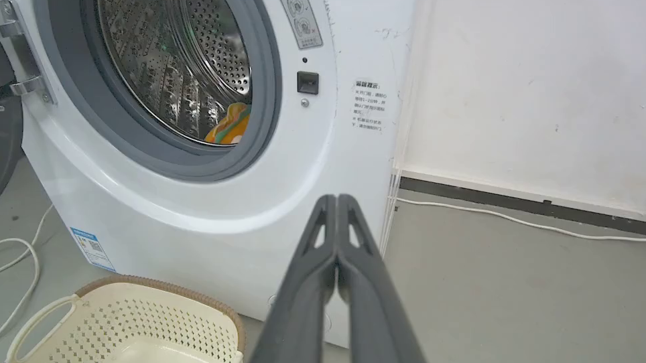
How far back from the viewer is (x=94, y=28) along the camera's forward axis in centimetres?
47.9

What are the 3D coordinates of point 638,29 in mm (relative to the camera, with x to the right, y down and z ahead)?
(620, -301, 611)

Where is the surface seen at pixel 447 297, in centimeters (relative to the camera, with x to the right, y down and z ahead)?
(26.1, 24.6, 68.4)

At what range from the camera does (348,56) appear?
0.29 metres

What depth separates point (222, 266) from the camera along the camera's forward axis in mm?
542

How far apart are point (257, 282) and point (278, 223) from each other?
156 mm

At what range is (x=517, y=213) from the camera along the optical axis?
88.0cm

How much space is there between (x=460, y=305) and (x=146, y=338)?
61.3cm

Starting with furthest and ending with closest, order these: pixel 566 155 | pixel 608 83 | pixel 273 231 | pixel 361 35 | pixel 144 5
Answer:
pixel 566 155 > pixel 608 83 > pixel 144 5 > pixel 273 231 > pixel 361 35

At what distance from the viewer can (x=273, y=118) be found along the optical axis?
1.234ft

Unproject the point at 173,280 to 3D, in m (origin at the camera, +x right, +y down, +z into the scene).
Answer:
(-0.287, 0.190, 0.625)

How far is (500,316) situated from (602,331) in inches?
7.81

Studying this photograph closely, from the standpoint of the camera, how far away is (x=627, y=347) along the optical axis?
23.04 inches

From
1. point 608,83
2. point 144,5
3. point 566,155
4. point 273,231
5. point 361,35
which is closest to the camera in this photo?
point 361,35

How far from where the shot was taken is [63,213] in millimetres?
622

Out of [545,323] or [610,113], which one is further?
[610,113]

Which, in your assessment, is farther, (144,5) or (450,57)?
(450,57)

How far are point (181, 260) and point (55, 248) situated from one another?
0.46 m

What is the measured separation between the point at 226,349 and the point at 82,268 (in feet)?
1.47

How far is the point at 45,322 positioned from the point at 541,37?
116.3cm

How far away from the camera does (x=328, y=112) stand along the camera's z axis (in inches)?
13.61

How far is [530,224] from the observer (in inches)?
33.47

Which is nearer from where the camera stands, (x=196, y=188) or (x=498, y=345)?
(x=196, y=188)
